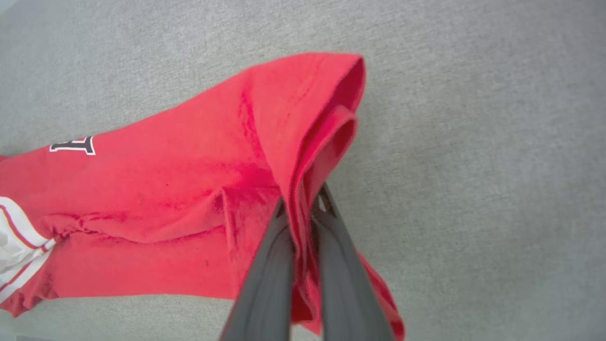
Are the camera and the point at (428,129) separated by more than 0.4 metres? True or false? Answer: False
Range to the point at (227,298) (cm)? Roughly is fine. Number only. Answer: 18
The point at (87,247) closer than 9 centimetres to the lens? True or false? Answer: False
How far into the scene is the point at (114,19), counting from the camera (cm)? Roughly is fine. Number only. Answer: 23
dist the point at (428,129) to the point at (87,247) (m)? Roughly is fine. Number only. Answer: 0.30
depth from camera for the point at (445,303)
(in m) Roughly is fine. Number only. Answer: 0.14
